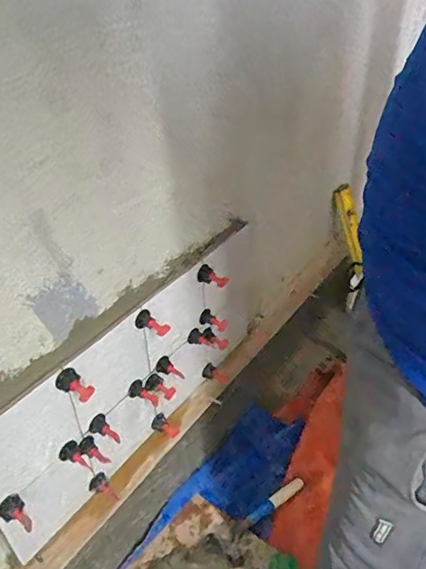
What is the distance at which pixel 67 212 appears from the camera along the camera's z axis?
0.579 meters

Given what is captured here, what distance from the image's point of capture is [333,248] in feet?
4.639

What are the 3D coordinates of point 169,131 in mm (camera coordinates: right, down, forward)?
(-63, -221, 697)

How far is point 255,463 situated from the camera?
131.1 cm

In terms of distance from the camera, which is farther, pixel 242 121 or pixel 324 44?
pixel 324 44

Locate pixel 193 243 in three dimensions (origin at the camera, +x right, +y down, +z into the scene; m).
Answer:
(-0.034, -0.072, 0.842)

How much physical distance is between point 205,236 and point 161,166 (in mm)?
188

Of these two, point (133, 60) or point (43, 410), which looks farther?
point (43, 410)

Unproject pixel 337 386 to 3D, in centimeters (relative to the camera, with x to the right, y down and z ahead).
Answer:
(35.7, 29.3, 139.5)

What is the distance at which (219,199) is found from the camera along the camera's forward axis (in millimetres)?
864

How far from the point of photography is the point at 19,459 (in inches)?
25.67

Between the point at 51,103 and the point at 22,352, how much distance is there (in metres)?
0.301

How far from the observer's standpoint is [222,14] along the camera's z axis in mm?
709

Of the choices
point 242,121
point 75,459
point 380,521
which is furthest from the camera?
point 242,121

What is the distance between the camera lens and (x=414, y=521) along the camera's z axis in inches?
18.38

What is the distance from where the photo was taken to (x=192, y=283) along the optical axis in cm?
84.4

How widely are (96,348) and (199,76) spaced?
42.7 centimetres

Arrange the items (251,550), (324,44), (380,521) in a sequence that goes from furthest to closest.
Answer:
(251,550) > (324,44) > (380,521)

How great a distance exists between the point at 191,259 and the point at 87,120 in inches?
13.17

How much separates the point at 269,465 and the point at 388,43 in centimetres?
114.2

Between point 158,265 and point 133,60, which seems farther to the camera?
point 158,265

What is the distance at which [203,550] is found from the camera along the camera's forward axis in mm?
1115

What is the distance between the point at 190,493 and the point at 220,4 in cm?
106.3
